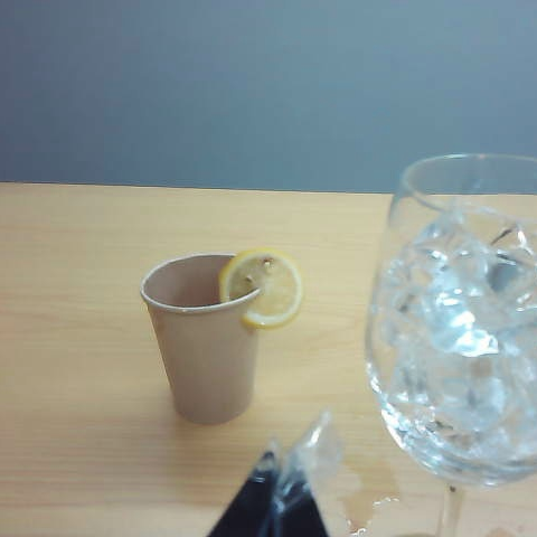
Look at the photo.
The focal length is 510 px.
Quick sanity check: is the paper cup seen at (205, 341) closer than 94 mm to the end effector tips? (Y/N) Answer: N.
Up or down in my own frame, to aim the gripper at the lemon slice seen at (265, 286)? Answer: down
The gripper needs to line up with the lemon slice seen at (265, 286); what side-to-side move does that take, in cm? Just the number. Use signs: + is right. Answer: -3.0
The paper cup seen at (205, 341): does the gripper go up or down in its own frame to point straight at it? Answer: down
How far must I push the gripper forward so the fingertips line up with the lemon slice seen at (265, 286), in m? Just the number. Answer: 0.194
